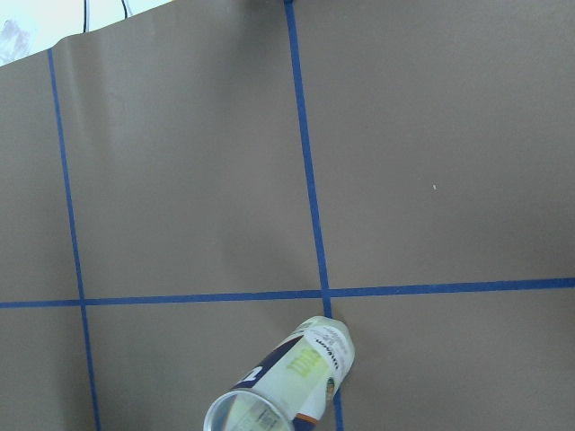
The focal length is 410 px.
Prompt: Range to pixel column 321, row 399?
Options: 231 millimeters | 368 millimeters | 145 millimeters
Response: 368 millimeters

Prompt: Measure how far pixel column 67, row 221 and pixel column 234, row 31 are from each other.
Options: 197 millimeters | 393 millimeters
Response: 393 millimeters

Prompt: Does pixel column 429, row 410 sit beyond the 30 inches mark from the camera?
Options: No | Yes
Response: No

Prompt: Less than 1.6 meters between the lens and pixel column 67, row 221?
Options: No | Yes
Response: Yes

